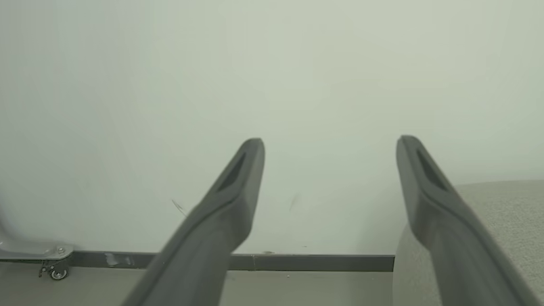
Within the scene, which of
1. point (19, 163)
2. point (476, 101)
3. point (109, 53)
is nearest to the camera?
point (476, 101)

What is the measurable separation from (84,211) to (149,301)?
95.0 cm

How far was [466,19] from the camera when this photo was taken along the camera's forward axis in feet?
1.843

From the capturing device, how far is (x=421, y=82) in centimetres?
61.9

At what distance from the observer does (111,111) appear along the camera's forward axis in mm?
775

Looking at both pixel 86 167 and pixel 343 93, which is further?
pixel 86 167

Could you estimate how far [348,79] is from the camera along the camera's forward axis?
0.647 meters

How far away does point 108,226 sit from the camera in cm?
89.9

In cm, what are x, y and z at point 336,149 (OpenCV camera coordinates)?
(13.9, -1.1, 71.0)

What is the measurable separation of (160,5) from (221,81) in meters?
0.178

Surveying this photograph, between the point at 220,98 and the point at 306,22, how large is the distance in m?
0.232

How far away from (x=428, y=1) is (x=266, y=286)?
0.706 meters

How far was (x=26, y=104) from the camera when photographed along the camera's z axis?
0.808 meters

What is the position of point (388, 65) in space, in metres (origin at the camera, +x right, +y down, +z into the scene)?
(0.222, -0.170, 0.622)

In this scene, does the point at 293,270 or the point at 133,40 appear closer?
the point at 133,40

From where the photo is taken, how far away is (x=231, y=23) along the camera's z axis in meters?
0.655

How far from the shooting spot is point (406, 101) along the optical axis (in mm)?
640

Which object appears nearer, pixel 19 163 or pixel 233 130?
pixel 233 130

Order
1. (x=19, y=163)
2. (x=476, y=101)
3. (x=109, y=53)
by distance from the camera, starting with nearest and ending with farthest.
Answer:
(x=476, y=101)
(x=109, y=53)
(x=19, y=163)

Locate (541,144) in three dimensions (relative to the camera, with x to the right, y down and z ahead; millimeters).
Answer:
(547, -20, 613)

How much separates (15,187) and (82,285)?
11.71 inches

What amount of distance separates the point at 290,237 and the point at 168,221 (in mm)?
306

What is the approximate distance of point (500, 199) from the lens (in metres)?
0.409
